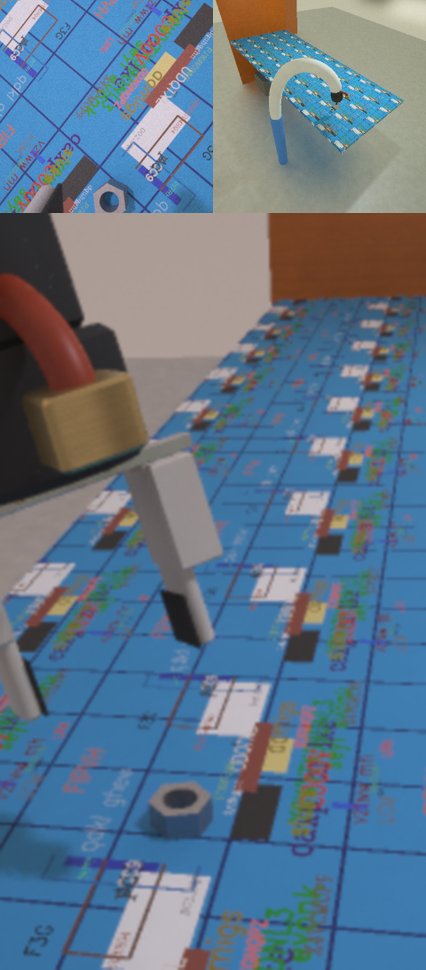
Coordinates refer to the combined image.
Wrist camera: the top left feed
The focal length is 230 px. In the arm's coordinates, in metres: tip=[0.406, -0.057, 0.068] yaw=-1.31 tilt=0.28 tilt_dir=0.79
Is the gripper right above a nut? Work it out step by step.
Nut: pixel (108, 207)
Spot straight below the gripper: (156, 152)
Error right in the picture: about -0.042 m
Error up in the picture: about -0.045 m
Picture right, in the arm's axes = (cos(yaw), sin(yaw)) = (cos(-1.31), sin(-1.31)) = (0.258, -0.966)
Picture up, in the arm's axes = (-sin(yaw), cos(yaw)) = (0.966, 0.258)
Move = error right * picture right + error up * picture up = -0.042 * (0.258, -0.966) + (-0.045) * (0.966, 0.258) = (-0.054, 0.029) m
Target = tip + move = (0.406, -0.057) + (-0.054, 0.029) = (0.352, -0.028) m
Distance to move = sqrt((-0.054)^2 + 0.029^2) = 0.061 m
Lined up (within 0.02 m)? 0.061 >= 0.02, so no
